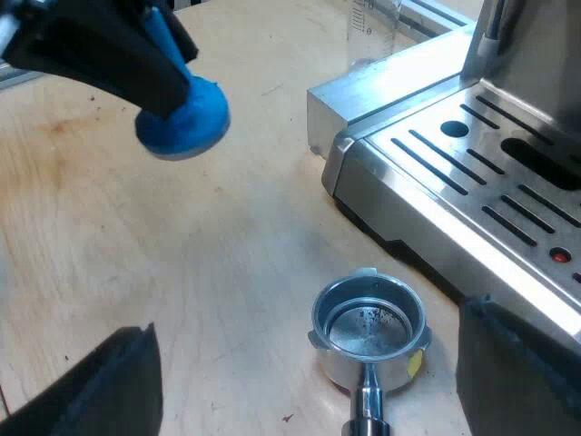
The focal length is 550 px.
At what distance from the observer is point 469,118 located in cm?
37.8

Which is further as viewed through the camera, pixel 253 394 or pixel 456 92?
pixel 456 92

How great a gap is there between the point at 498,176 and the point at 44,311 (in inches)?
11.54

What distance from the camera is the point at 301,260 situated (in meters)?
0.371

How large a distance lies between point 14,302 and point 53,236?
0.057 m

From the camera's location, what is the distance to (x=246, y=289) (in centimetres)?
35.6

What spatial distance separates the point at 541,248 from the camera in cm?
29.8

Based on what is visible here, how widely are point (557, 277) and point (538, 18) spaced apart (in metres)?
0.172

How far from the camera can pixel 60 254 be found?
38.3 cm

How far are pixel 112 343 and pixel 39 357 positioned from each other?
0.268 meters

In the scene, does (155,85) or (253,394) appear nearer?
(155,85)

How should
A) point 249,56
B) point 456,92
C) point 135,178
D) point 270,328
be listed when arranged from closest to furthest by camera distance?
point 270,328 < point 456,92 < point 135,178 < point 249,56

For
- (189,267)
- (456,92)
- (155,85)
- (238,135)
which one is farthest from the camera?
(238,135)

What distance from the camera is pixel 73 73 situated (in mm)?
241

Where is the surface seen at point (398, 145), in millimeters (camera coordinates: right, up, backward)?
(65, 53, -361)

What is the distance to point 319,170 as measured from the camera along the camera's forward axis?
43.4cm

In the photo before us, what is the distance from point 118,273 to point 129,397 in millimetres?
291

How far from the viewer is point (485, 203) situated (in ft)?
1.056

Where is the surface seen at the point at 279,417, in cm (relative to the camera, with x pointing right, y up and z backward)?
(-1.0, -10.1, -29.7)

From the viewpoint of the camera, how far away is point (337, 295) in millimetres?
311

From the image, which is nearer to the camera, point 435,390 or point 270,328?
point 435,390

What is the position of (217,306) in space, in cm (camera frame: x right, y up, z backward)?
(-5.1, -5.0, -34.8)

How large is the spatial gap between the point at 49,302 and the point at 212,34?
0.350 metres
